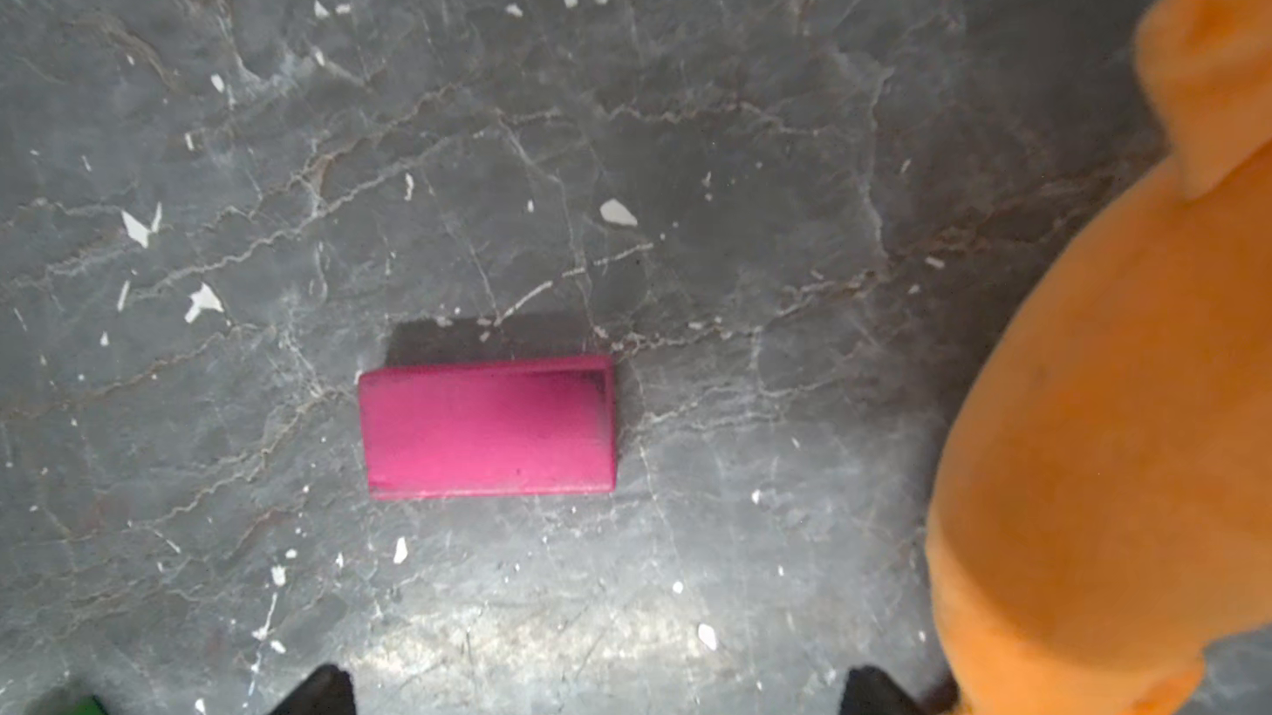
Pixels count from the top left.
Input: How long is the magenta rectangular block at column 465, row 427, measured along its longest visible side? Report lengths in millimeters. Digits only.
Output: 60
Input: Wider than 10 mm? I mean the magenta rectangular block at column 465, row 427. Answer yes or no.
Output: yes
